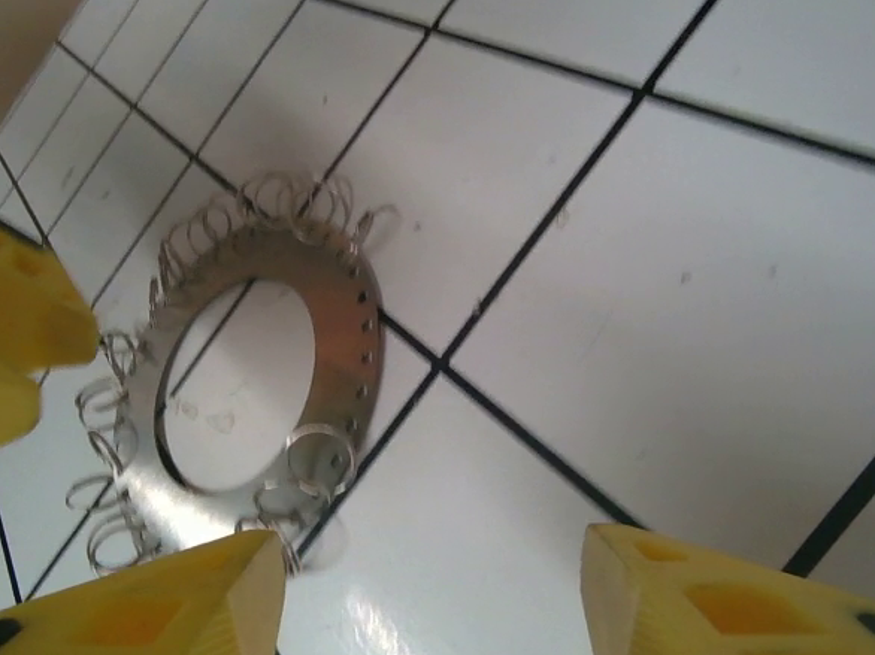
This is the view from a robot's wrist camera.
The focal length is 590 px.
* **the plate at pixel column 351, row 351 depth estimate:** 198 millimetres.
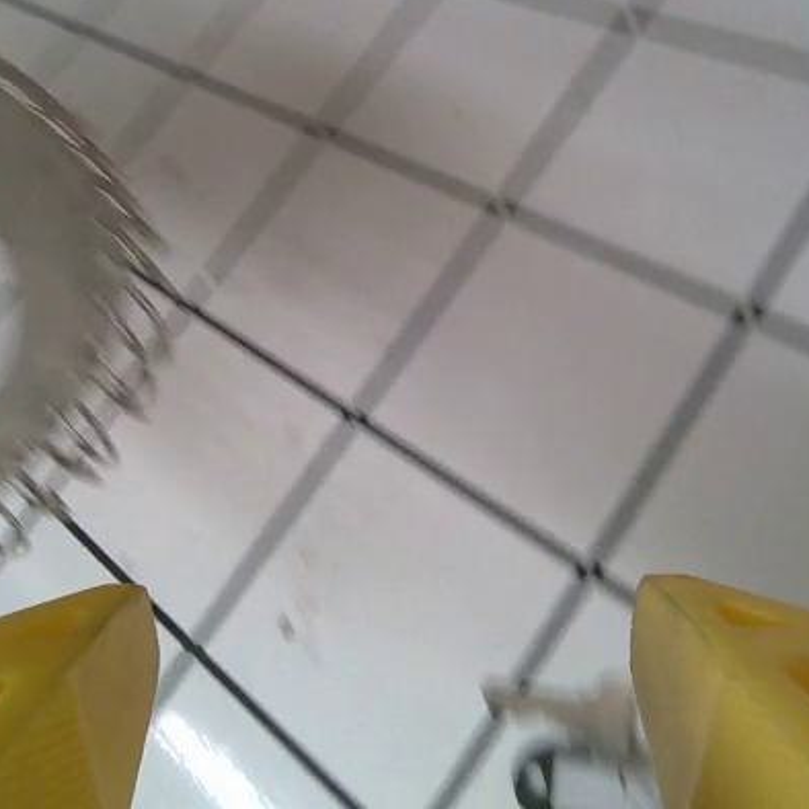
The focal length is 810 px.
* **the blurred key at pixel column 580, row 736 depth estimate:** 233 millimetres.
